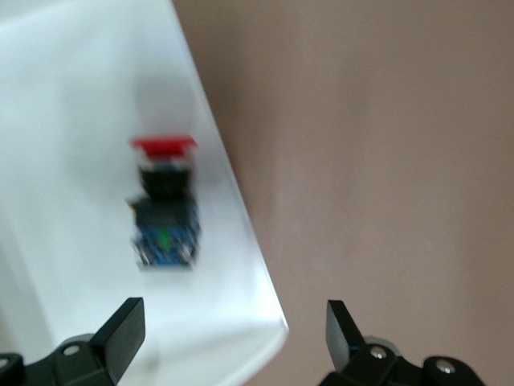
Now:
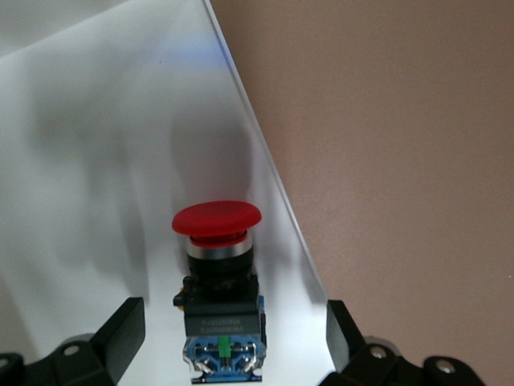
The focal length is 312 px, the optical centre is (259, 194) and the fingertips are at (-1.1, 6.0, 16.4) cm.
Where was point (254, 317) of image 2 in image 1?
[187, 215]
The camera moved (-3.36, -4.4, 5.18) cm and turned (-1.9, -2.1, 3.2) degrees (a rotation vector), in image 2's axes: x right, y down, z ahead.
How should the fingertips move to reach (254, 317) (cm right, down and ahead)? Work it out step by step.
In image 1: (187, 215)
Lens distortion: small
Corrected for the turn = (187, 215) rotated by (1.9, 2.1, -3.2) degrees = (200, 208)
Shift in y = 208 - 317 = -109 px
Pixels from centre = 208 - 194 = 14 px
Depth = (focal length * move down - pixels from centre * move ahead) / shift = (312 * (-4.4) - 14 * 5.18) / (-109) = (-1372.8 - 72.52) / (-109) = -1445.32 / (-109) = 13.3 cm
Right of the camera = (x - centre x) * depth / focal length = (254 - 259) * 13.3 / 312 = -0.2 cm
Down from the camera = (y - centre y) * depth / focal length = (317 - 194) * 13.3 / 312 = 5.2 cm
From the fingertips = (right, down, depth) - fingertips = (-0.2, 5.2, 13.3) - (-1.1, 6.0, 16.4) = (0.9, -0.8, -3.1) cm
Between the fingers? maybe
